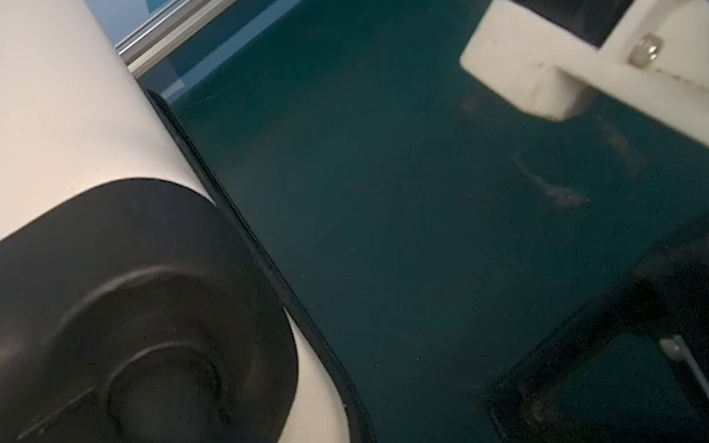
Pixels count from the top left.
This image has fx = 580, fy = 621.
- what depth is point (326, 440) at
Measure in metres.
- Point (326, 440) sits about 0.148 m away.
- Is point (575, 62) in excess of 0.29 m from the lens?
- no
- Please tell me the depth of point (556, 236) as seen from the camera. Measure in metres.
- 0.346 m or so.
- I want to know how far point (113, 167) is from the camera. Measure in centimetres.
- 12.8 cm from the camera.
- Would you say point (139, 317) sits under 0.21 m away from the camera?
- yes
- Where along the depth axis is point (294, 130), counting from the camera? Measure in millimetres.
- I'd estimate 456 mm.
